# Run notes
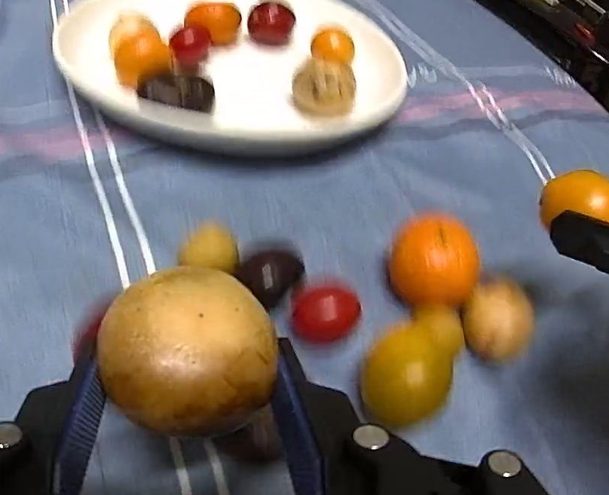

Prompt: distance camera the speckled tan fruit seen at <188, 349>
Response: 0.097m

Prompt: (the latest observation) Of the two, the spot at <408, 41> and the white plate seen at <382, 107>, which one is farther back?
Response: the spot at <408, 41>

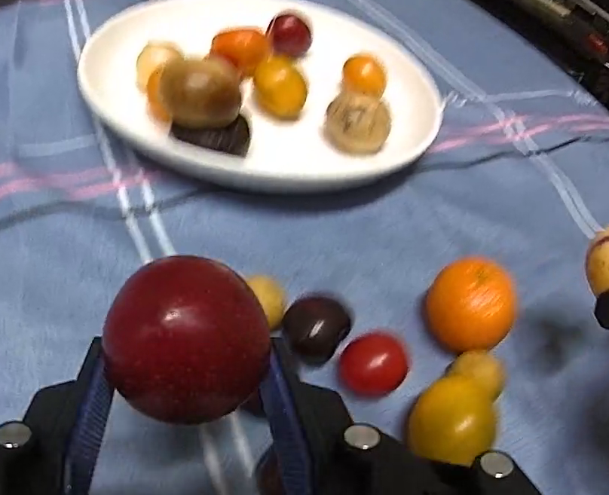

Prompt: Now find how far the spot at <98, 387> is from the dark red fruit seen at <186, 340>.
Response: 0.024m

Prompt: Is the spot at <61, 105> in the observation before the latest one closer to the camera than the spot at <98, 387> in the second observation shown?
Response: no

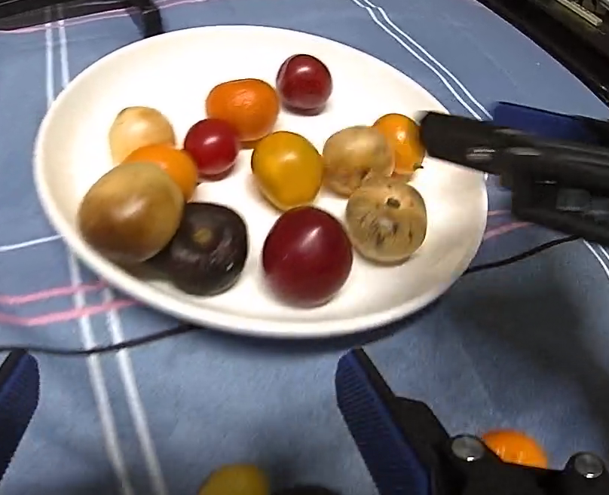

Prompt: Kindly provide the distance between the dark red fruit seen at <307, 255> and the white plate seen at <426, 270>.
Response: 0.070m

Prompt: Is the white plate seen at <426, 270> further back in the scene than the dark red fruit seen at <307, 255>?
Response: yes

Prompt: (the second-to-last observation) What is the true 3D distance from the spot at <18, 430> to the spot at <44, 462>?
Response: 0.008m

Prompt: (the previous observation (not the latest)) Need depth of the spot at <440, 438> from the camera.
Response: 0.162m

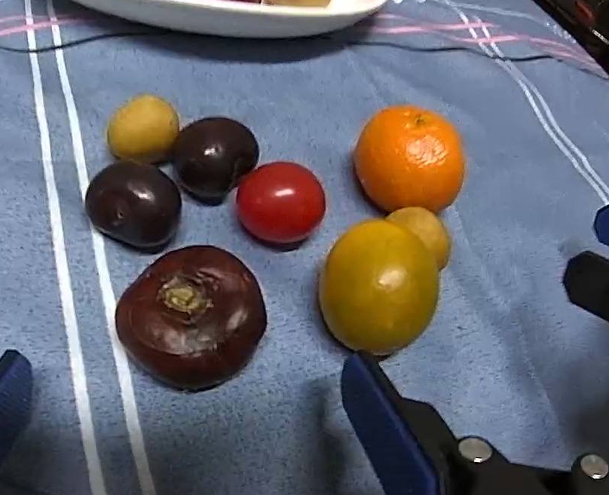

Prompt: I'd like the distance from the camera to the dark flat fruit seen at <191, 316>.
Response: 0.120m

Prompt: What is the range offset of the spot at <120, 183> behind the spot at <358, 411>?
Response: 0.021m

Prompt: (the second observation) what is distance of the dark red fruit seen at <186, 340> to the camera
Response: 0.095m

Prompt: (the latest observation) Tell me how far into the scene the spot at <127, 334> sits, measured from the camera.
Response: 0.117m

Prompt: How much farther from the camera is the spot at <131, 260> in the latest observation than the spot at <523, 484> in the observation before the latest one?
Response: 0.068m

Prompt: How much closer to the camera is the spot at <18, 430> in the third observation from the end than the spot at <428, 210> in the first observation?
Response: 0.204m

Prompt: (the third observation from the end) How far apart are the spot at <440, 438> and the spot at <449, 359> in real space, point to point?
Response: 0.062m

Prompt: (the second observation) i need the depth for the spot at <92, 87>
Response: 0.251m

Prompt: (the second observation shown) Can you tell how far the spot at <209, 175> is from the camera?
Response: 0.241m

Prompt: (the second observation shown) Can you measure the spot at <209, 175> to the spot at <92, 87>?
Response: 0.099m

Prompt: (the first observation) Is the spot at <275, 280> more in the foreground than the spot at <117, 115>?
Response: yes

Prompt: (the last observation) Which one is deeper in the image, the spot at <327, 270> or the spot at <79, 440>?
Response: the spot at <327, 270>

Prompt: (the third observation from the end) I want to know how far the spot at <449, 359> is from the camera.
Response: 0.219m

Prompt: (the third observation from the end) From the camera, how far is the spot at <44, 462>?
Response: 0.065m

